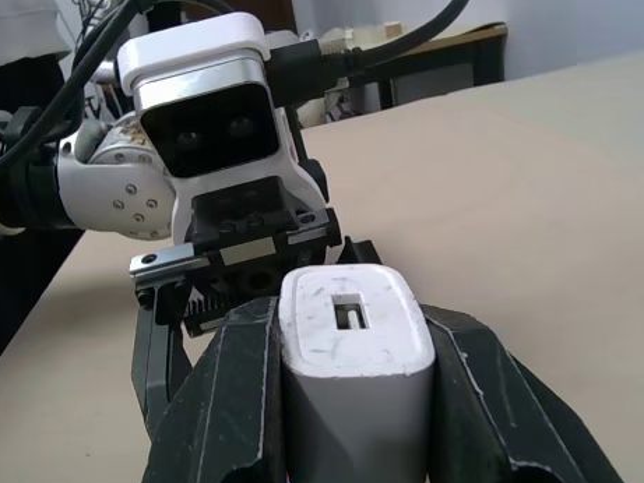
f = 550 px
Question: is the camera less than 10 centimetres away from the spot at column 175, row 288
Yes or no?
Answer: No

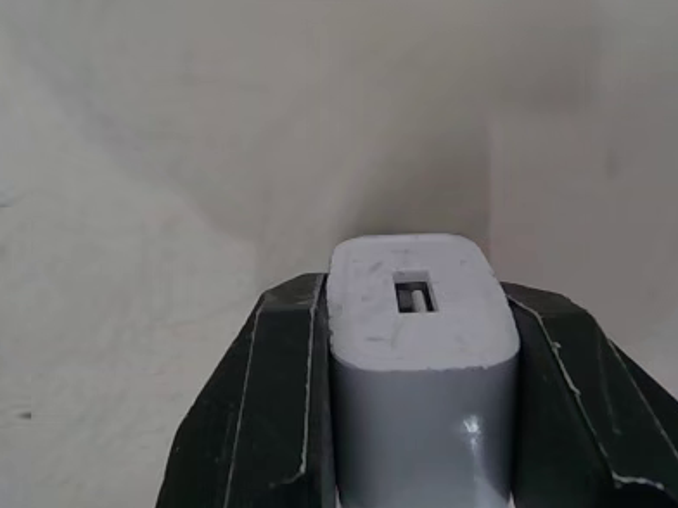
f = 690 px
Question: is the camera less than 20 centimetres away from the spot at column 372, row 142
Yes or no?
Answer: Yes

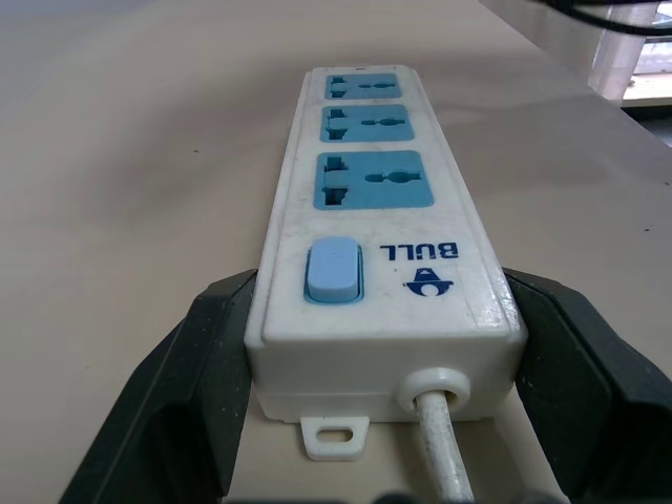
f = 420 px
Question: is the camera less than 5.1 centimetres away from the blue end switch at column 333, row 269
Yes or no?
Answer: No

